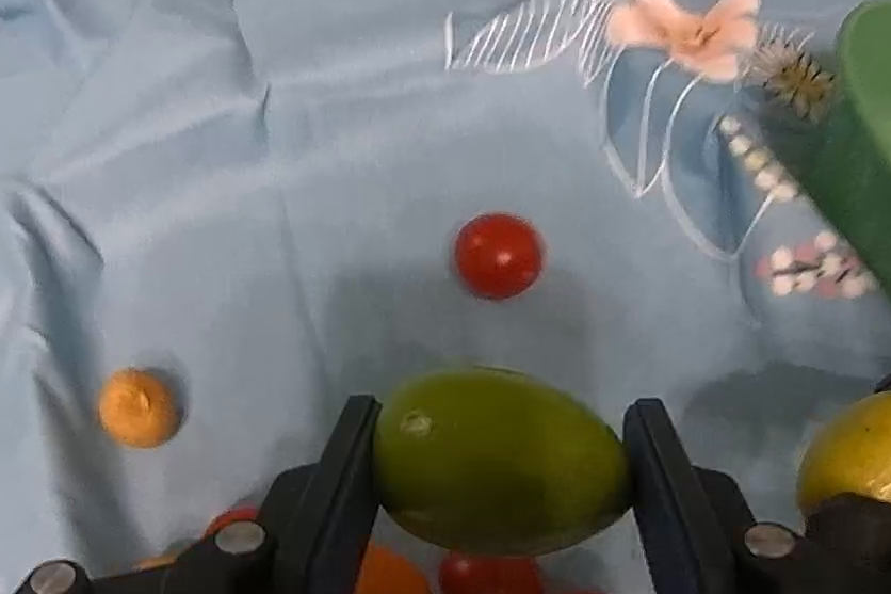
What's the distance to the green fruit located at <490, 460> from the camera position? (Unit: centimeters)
The range from the camera to the green fruit located at <490, 460> is 9.7 centimeters.

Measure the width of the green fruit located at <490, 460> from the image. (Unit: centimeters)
The green fruit located at <490, 460> has a width of 4.1 centimeters.

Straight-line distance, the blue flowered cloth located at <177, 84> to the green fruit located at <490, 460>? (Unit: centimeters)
The distance of the blue flowered cloth located at <177, 84> from the green fruit located at <490, 460> is about 23.3 centimeters.

